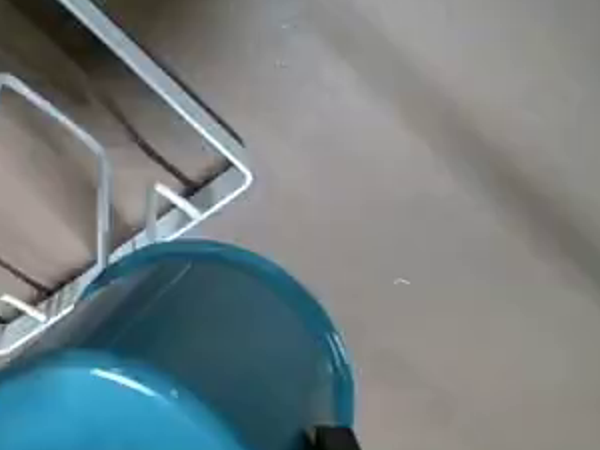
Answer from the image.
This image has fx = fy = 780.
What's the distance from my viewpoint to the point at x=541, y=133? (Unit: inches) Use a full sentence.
In camera coordinates, the point at x=541, y=133 has a depth of 11.4 inches.
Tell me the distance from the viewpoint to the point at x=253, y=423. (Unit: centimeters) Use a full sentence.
In this image, the depth of the point at x=253, y=423 is roughly 13.1 centimeters.
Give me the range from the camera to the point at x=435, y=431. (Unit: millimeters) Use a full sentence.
The estimated depth of the point at x=435, y=431 from the camera is 405 millimeters.
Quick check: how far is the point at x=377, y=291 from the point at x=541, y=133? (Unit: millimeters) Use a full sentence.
A string stretched from the point at x=377, y=291 to the point at x=541, y=133 would measure 89 millimeters.
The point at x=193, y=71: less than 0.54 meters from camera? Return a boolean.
True
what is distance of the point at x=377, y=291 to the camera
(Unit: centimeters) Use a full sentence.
The point at x=377, y=291 appears at a camera distance of 32.9 centimeters.
